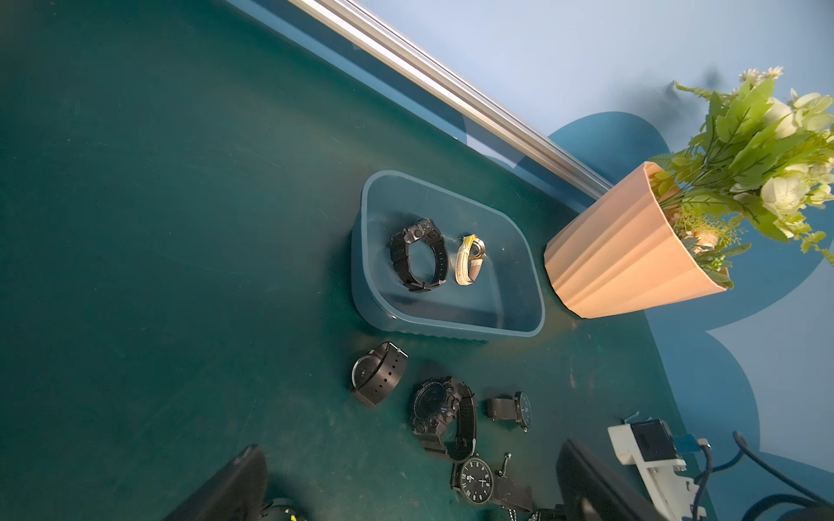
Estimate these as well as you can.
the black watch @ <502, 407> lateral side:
right
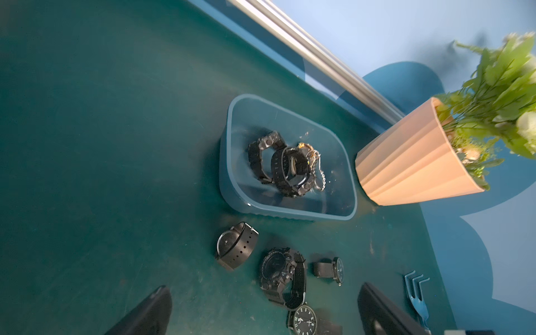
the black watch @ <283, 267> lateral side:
right
